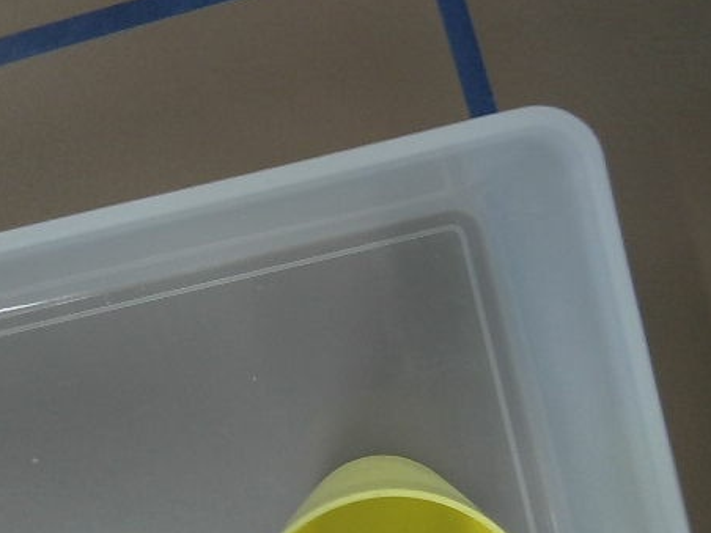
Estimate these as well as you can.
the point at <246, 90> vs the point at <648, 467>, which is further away The point at <246, 90>
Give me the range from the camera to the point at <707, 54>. About 0.263 meters
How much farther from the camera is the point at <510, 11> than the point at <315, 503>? About 0.075 meters
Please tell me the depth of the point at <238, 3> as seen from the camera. About 0.264 meters
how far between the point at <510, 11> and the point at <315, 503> About 0.183 meters
